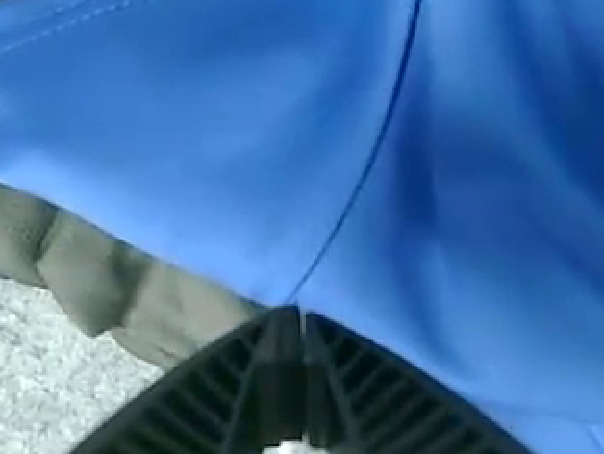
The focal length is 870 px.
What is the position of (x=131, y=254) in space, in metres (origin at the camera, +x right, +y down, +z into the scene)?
(-0.035, 0.006, 0.182)

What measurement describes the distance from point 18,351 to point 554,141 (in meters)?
0.17

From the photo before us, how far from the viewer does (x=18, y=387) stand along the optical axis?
0.811ft

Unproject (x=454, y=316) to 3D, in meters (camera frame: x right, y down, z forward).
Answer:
(0.026, 0.015, 0.148)

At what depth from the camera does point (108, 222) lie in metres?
0.16

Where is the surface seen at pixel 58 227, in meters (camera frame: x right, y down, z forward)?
(-0.048, 0.000, 0.175)

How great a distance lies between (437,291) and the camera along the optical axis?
14.8 cm

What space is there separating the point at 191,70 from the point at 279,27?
18 mm

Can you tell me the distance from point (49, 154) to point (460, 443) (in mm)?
97

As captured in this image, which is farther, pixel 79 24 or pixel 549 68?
pixel 79 24

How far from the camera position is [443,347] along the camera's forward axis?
0.15 metres

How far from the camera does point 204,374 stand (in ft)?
0.37

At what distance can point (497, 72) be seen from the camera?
0.435 ft

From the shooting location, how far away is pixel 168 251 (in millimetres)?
156

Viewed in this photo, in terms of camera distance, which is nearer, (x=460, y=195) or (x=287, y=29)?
(x=460, y=195)

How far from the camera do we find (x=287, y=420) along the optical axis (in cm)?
12.2

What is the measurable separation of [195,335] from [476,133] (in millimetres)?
91

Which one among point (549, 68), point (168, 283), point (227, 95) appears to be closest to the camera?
point (549, 68)

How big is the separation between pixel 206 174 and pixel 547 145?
0.06m

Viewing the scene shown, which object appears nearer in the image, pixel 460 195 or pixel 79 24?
pixel 460 195

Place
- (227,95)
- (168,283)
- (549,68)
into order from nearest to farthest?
(549,68), (227,95), (168,283)

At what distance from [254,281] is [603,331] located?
5.9cm

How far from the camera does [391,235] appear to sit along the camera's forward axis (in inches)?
5.76
